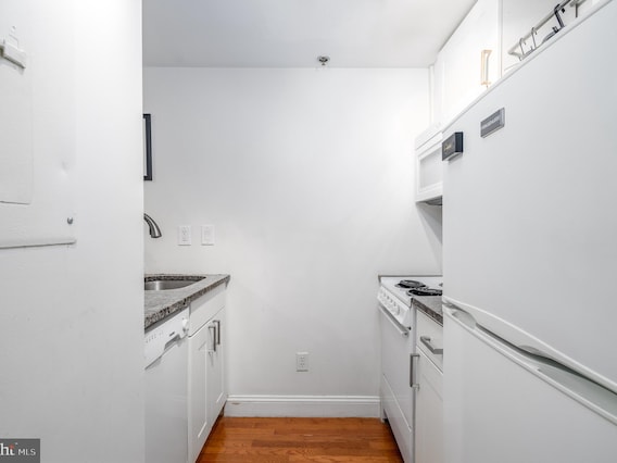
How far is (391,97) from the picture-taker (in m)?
2.17

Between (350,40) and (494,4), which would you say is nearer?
(494,4)

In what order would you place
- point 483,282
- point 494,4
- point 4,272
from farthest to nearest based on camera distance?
point 494,4 → point 483,282 → point 4,272

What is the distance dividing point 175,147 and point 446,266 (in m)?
1.99

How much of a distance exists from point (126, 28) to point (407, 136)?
1.84 metres

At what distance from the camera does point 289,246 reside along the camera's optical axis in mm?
2190

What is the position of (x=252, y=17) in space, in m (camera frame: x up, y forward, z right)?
(1.20, 1.69, -0.31)

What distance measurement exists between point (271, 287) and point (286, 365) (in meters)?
0.58

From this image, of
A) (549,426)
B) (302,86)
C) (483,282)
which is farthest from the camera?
(302,86)

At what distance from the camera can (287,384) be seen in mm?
2174

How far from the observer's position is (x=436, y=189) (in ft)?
5.80

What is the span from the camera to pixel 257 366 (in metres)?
2.18

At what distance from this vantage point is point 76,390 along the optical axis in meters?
0.61

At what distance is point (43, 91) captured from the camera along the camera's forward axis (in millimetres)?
538

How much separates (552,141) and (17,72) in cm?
94

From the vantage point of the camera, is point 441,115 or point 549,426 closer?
point 549,426

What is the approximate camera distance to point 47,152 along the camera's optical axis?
1.79 ft

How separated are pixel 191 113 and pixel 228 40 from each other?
22.6 inches

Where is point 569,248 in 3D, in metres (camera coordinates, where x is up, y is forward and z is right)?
(-0.03, 0.52, 0.46)

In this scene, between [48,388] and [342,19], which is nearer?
[48,388]

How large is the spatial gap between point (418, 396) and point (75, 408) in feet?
4.16

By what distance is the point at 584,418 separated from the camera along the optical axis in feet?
1.60

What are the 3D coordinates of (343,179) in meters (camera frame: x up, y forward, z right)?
(0.38, 2.18, 0.26)
